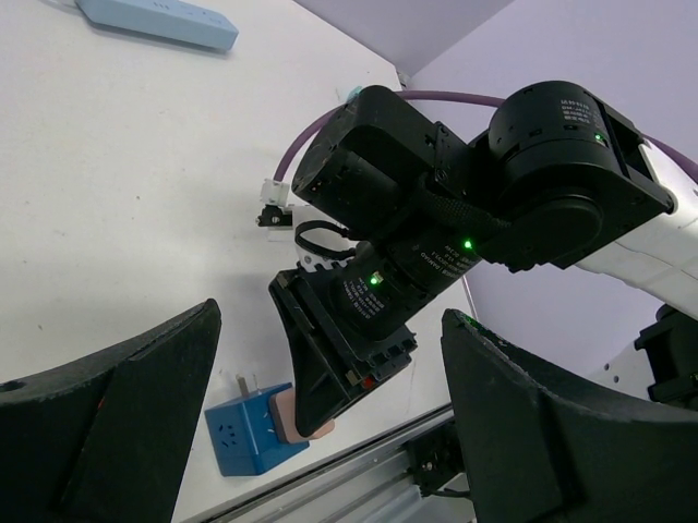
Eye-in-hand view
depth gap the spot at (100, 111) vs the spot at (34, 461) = 33.6 centimeters.
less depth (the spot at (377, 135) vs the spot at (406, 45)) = The spot at (377, 135).
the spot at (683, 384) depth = 32.3 centimeters.
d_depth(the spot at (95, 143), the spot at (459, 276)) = 12.4 centimeters.
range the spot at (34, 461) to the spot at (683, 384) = 40.5 centimeters.
